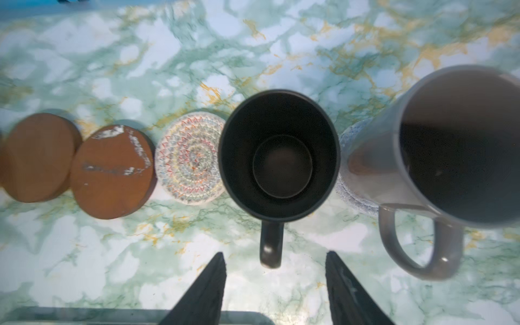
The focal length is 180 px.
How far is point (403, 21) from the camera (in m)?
0.230
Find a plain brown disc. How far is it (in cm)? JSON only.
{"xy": [112, 175], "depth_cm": 22.1}
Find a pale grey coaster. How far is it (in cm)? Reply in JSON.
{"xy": [358, 203], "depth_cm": 20.1}
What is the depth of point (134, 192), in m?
0.217
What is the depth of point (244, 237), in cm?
21.2
